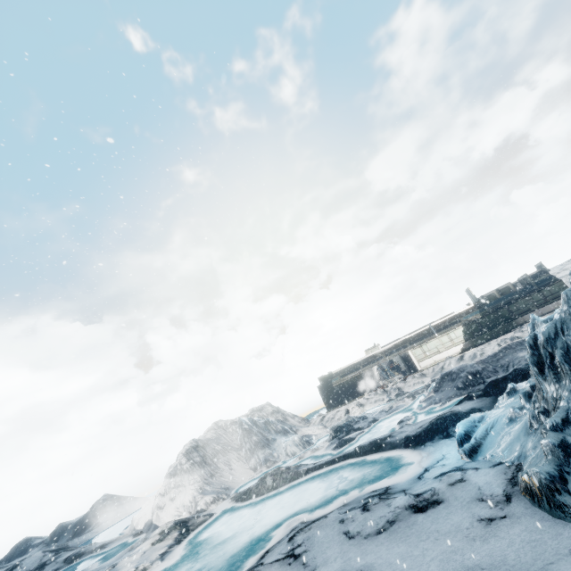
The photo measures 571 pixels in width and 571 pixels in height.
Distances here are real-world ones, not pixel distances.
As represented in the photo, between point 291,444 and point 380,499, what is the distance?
64.5 ft

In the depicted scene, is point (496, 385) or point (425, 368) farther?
point (425, 368)

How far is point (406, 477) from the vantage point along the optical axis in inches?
456

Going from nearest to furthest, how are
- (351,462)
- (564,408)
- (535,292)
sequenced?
(564,408) < (351,462) < (535,292)

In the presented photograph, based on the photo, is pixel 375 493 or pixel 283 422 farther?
pixel 283 422

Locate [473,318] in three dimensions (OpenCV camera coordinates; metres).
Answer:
(23.35, 4.16, 35.50)

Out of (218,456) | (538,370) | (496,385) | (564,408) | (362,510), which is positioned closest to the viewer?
(564,408)

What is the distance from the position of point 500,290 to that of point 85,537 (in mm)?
60496

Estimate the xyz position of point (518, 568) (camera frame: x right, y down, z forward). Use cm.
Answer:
(429, 521, 525)

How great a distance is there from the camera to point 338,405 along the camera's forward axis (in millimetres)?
40625

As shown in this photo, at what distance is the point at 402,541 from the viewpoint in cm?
752

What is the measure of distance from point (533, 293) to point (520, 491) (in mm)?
34722

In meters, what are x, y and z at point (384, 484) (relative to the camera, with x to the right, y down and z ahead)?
(4.15, 8.35, 12.02)

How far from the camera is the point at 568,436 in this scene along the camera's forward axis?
6250 mm

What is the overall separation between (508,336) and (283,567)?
3409 cm

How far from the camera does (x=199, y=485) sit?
24.1 metres

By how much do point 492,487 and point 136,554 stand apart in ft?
66.3

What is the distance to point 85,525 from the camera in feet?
142

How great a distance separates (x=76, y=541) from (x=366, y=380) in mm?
41080

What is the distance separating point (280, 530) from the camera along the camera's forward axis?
12320 mm

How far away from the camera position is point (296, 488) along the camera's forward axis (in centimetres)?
1753

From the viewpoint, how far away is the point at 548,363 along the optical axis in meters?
7.56

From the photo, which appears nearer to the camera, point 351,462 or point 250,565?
point 250,565
